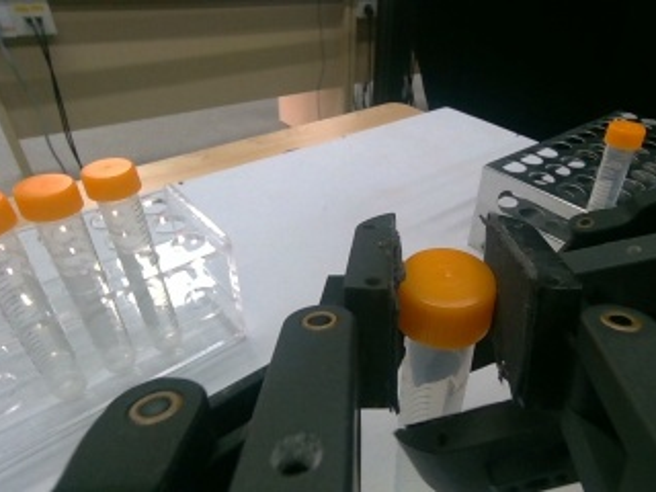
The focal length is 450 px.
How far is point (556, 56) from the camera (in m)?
1.10
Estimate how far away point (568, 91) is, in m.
1.10
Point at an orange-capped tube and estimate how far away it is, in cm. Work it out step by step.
Pixel: (447, 285)
Edge pixels: (406, 336), (482, 336)
Span in pixels = 482 - 406 = 76 px
True span ~ 1.6 cm
Depth = focal length * true span / span in pixels = 450 * 1.6 / 76 = 9.5 cm
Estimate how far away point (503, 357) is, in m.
0.09
